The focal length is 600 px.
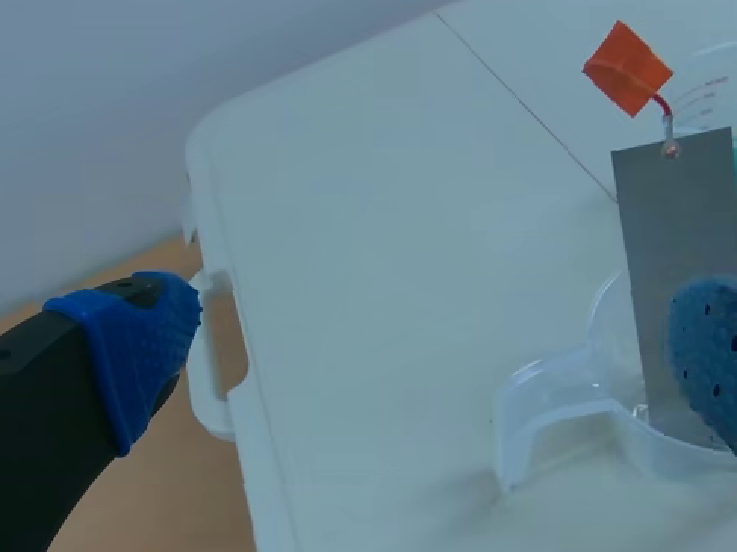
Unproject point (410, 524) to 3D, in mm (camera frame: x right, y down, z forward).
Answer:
(20, 117, 278)

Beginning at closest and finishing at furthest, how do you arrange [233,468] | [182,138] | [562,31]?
[562,31], [233,468], [182,138]

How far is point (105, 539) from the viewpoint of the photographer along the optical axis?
1.837 feet

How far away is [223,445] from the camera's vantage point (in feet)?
1.942

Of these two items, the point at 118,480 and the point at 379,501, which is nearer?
the point at 379,501

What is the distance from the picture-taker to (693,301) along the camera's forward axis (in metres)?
0.098

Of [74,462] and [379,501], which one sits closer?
[74,462]

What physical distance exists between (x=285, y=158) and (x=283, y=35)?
0.285 meters

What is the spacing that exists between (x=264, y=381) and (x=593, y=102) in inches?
12.02

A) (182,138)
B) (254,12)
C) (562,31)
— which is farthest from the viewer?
(182,138)

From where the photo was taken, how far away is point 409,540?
10.79 inches

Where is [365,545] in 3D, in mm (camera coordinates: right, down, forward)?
(-1, 126, 277)

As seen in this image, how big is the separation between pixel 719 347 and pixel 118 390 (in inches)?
3.68

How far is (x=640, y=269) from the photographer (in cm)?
24.1

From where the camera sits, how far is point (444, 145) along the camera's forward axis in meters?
0.443

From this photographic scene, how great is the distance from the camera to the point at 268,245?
0.424 metres

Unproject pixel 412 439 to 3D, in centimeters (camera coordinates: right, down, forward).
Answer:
(2.3, 8.4, 30.6)

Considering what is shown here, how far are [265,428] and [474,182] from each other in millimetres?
215

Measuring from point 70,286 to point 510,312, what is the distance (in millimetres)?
687

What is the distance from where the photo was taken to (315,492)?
0.299 metres

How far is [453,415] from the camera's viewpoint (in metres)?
0.309

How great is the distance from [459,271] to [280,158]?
196mm
